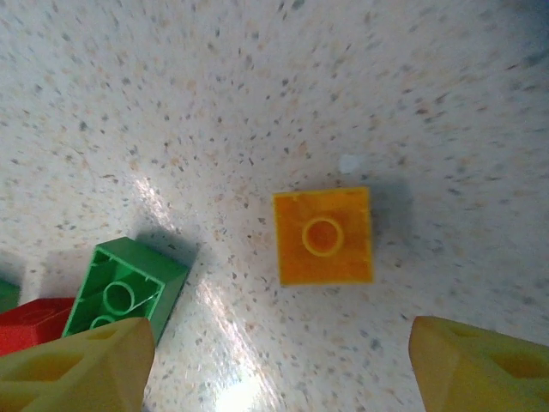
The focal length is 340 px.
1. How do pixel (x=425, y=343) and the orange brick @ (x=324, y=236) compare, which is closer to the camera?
Pixel (x=425, y=343)
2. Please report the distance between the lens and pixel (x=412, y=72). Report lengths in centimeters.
12.2 cm
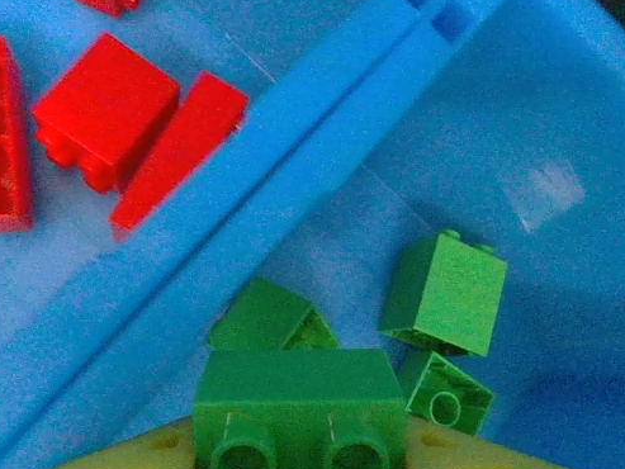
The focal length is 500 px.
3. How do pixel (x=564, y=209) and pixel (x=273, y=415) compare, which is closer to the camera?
Pixel (x=273, y=415)
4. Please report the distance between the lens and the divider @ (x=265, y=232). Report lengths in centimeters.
8.9 cm
